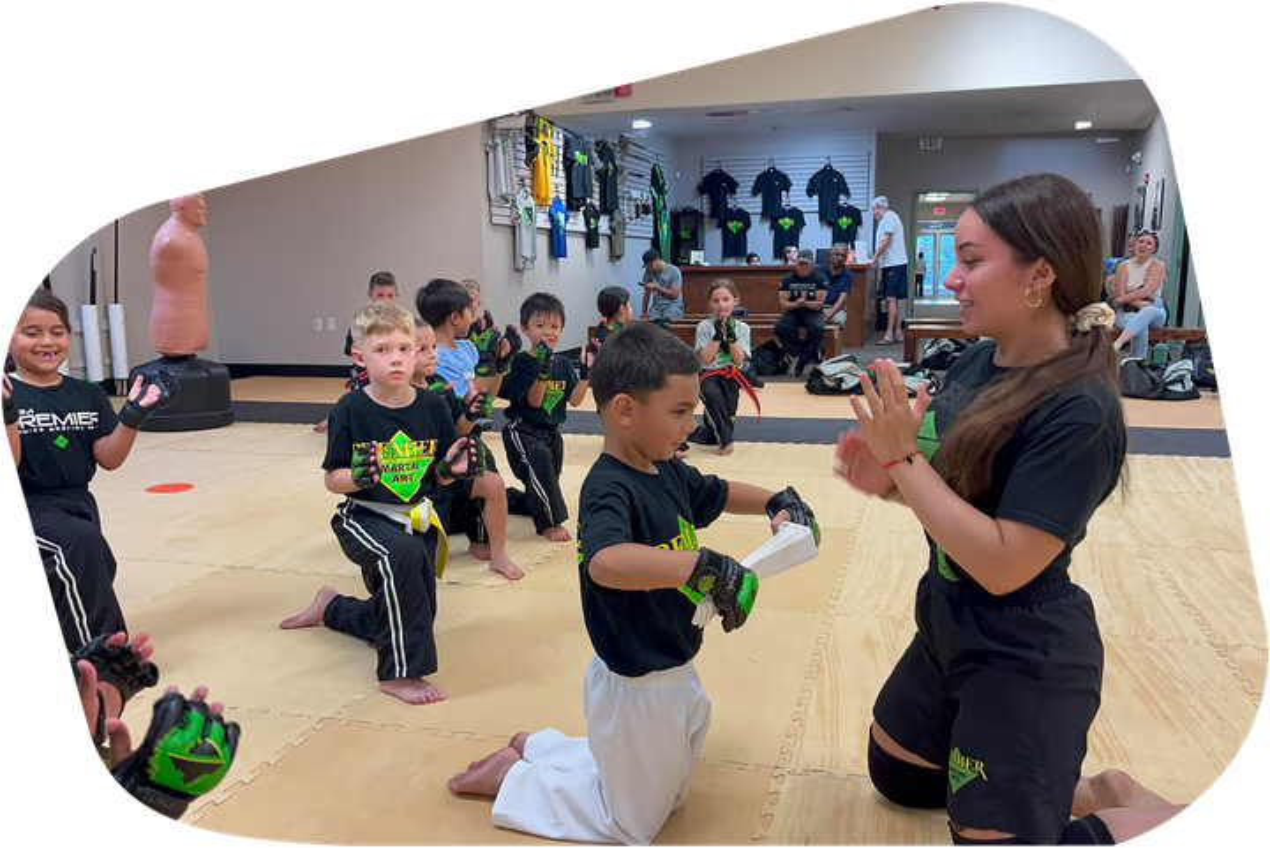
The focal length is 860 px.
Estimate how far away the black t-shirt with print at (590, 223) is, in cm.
574.4
